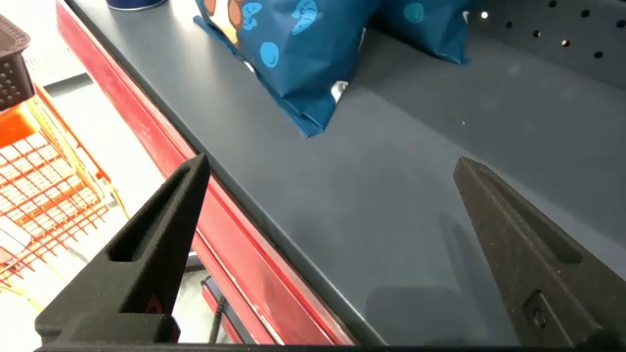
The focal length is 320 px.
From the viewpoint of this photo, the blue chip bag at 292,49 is 36.3 cm away.
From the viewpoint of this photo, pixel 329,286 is 28.0 cm away.
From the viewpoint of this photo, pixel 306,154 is 37.7 cm away.
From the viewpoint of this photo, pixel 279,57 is 37.0 cm away.
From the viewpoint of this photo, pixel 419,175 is 35.1 cm away.
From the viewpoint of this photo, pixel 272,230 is 32.4 cm away.
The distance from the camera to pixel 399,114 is 40.7 cm.
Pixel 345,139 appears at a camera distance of 38.9 cm.
